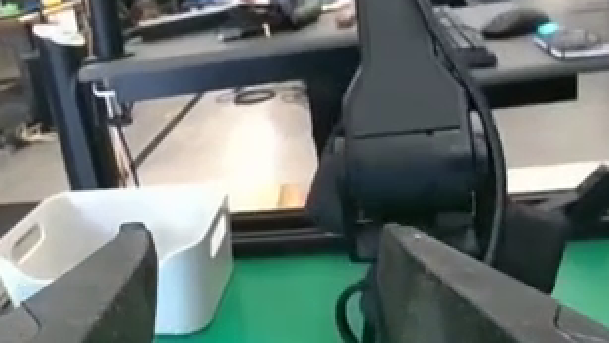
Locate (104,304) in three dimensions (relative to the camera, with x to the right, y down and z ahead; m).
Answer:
(-0.024, 0.016, 0.074)

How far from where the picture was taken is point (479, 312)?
0.256 feet

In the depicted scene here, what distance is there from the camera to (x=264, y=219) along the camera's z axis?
68.1 cm

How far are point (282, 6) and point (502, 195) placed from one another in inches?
31.72

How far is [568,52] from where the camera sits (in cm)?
98.6

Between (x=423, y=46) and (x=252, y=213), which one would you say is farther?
(x=252, y=213)

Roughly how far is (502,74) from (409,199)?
2.164 feet

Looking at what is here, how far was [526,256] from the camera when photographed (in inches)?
17.44

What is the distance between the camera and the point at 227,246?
58.4 cm

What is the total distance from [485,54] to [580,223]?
424 millimetres

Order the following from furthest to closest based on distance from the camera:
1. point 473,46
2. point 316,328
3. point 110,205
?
point 473,46, point 110,205, point 316,328

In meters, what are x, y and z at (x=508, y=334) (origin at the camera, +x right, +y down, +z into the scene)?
(0.021, 0.017, 0.073)

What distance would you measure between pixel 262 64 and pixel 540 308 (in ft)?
2.903

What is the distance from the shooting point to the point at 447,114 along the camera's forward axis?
1.058ft

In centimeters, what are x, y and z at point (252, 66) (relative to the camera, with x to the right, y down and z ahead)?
(-7.8, -15.6, 94.5)

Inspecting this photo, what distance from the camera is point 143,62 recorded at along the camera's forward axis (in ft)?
3.198

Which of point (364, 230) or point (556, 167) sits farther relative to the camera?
point (556, 167)

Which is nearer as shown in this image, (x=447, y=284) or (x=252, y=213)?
(x=447, y=284)

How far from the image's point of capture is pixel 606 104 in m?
3.467

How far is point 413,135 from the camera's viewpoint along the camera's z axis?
323 millimetres

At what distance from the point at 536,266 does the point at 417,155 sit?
0.169m

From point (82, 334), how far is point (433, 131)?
27.4cm

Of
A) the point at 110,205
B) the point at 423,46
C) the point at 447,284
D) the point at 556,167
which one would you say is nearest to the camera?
the point at 447,284
